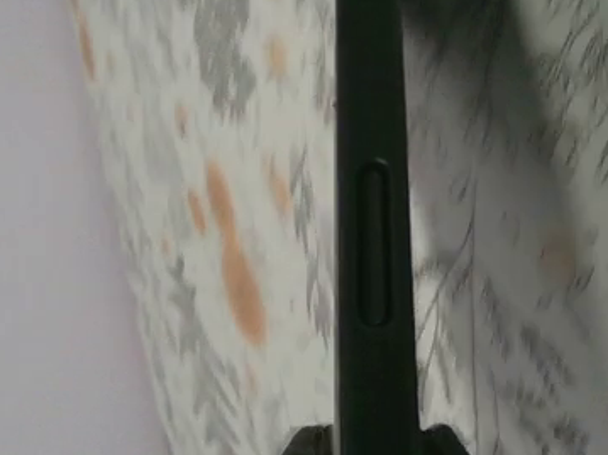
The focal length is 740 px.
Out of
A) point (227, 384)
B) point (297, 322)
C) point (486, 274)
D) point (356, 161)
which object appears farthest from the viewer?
point (227, 384)

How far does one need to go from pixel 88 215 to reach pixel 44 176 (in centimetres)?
4.2

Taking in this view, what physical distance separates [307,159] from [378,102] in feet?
0.46

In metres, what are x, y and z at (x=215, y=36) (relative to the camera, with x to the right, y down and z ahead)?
(-0.032, -0.072, 0.274)

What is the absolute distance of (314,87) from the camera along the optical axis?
0.21 m

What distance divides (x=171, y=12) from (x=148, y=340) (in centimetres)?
28.8

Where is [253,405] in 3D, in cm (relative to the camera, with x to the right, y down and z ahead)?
(-2.3, 8.1, 34.3)

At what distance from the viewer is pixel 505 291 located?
15.4cm

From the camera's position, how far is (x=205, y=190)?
1.084 feet

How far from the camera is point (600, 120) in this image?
120 millimetres

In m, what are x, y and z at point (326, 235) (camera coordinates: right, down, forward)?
(0.007, 0.002, 0.228)

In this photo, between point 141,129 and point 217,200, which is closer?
point 217,200

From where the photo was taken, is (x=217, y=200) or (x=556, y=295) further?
(x=217, y=200)

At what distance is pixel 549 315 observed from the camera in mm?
143

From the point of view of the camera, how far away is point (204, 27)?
284 mm

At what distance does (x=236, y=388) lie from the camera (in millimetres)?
359

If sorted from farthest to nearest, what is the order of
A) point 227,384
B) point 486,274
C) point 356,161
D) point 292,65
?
point 227,384
point 292,65
point 486,274
point 356,161

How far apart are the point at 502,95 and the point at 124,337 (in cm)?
48.1

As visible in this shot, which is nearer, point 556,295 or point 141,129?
point 556,295

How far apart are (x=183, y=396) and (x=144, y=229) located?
111 mm

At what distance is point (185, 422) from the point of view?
0.49 metres

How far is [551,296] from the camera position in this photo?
5.56 inches

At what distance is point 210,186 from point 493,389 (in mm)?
186
